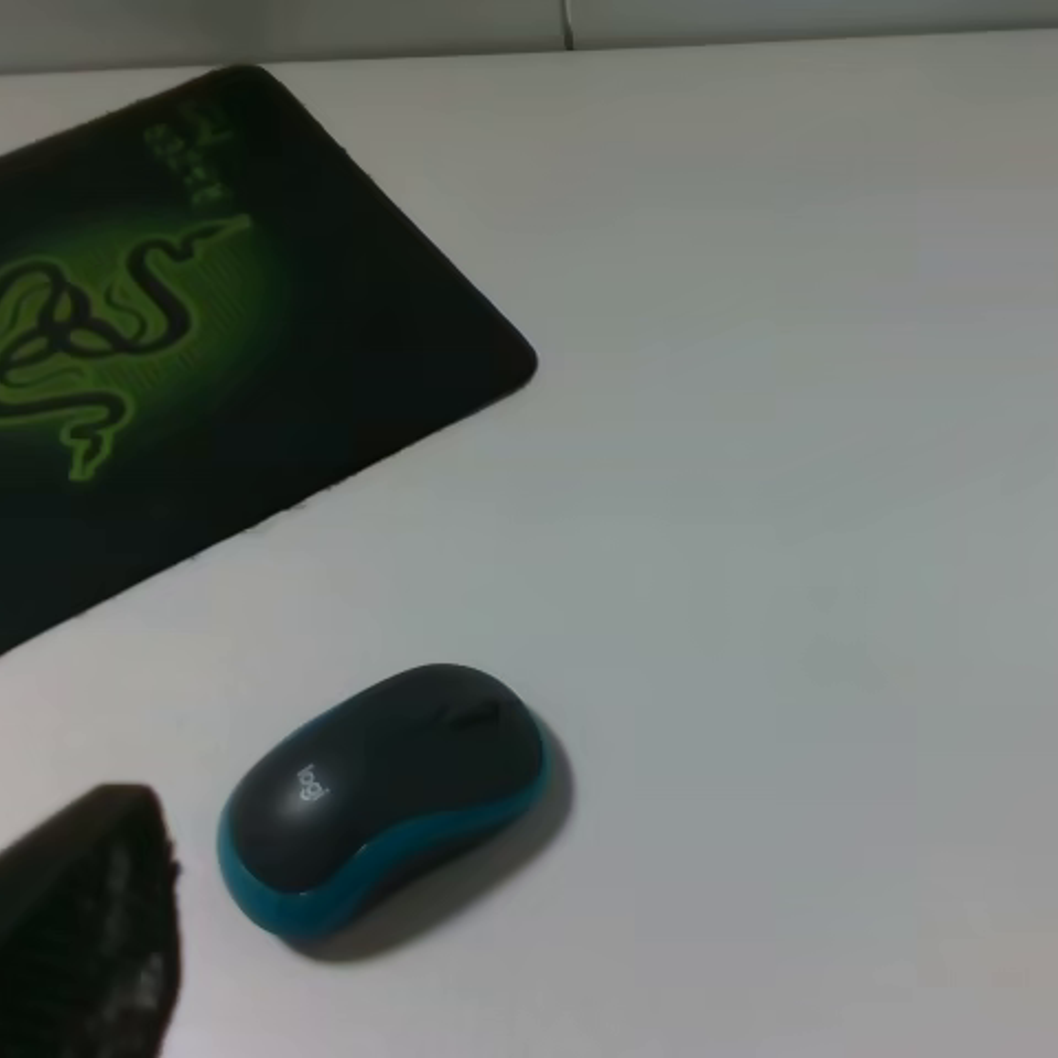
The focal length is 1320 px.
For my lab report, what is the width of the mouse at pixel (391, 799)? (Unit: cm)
5.4 cm
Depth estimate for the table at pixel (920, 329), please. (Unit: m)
0.518 m
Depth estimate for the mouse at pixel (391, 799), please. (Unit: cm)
37.1 cm
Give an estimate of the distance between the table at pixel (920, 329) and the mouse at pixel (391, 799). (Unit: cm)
27.8 cm
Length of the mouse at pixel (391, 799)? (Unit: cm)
9.8 cm
